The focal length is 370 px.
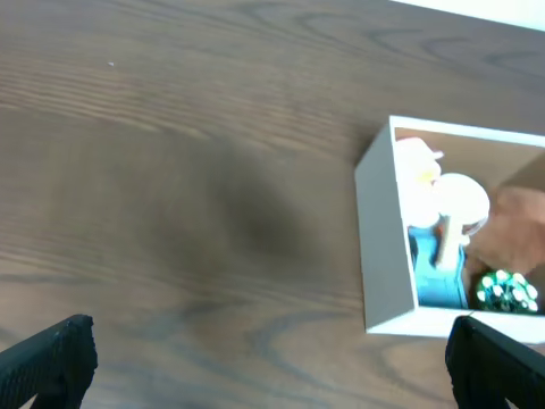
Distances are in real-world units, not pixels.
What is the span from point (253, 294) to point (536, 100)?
52.5 centimetres

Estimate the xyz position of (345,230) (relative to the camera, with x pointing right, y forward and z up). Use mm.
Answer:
(80, 407, -28)

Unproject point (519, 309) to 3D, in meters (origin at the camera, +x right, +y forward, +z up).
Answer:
(0.239, 0.358, -0.102)

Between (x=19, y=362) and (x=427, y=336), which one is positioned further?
(x=427, y=336)

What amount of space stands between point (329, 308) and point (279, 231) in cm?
9.3

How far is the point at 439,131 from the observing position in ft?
1.192

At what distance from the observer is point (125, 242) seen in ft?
1.185

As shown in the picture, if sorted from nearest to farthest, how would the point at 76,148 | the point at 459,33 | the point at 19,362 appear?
the point at 19,362, the point at 76,148, the point at 459,33

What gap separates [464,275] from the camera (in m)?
0.394

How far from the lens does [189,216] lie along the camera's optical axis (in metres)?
0.385

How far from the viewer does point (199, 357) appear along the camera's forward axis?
326 millimetres

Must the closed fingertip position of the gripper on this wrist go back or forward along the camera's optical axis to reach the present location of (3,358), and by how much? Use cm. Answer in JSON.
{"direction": "back", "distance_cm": 2.6}

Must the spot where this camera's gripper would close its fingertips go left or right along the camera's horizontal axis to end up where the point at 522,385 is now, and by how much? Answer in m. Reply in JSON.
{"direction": "right", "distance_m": 0.050}

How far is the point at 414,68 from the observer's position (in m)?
0.549

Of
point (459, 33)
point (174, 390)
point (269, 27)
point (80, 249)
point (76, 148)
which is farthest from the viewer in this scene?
point (459, 33)

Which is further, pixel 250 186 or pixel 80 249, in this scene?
pixel 250 186

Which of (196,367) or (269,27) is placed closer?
(196,367)

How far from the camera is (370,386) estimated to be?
338 mm

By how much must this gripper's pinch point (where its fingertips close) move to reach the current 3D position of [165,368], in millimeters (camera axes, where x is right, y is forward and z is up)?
(-91, 222, -109)

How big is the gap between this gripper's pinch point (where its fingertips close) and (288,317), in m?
0.270

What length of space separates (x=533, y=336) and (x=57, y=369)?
0.395m

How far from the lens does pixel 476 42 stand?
0.601 meters

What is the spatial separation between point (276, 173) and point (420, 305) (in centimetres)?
20.5

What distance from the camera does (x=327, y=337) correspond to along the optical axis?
1.151 ft

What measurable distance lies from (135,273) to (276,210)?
15.7 centimetres

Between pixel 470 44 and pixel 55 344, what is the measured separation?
696 mm

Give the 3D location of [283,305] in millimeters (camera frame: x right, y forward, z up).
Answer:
(10, 359, -98)
